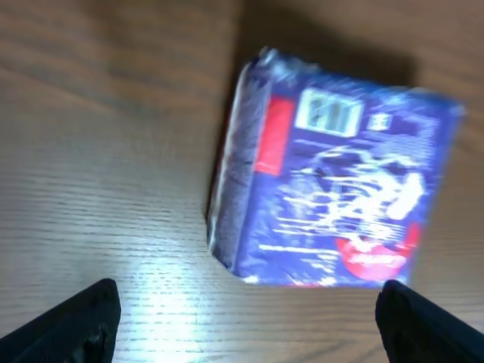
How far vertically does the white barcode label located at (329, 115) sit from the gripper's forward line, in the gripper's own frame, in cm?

Looks like 2.7 cm up.

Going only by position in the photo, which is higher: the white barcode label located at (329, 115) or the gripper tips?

The white barcode label located at (329, 115) is higher in the photo.

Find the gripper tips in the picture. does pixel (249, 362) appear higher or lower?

Pixel (249, 362) is lower in the picture.

